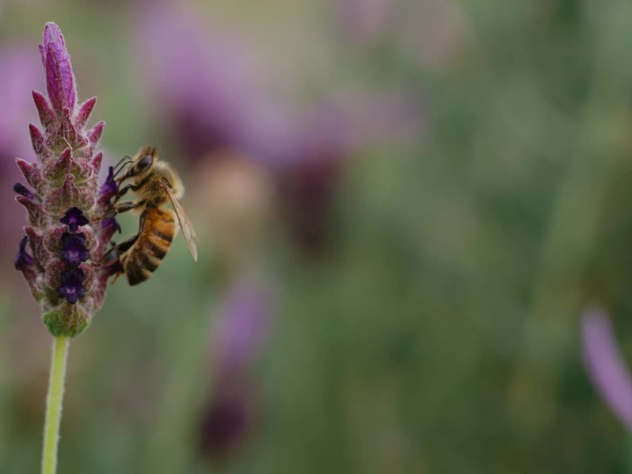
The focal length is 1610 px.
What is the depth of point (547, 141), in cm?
31.7
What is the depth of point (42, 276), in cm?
14.9
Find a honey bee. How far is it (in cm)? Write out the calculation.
Position in the image: (151, 214)
Edges: (148, 277), (154, 147)
Apparent size = √((154 - 148)² + (277 - 147)²) = 130 px
True size ≈ 1.4 cm
Distance from the camera = focal length × true size / apparent size = 1610 × 1.4 / 130 = 17.3 cm
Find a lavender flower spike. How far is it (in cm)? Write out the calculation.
Position in the image: (63, 199)
Edges: (51, 22), (66, 336)
Apparent size = √((66 - 51)² + (336 - 22)²) = 314 px
True size ≈ 2.9 cm
Distance from the camera = focal length × true size / apparent size = 1610 × 2.9 / 314 = 14.9 cm
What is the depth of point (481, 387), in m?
0.315
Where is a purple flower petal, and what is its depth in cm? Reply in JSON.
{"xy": [57, 68], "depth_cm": 14.4}
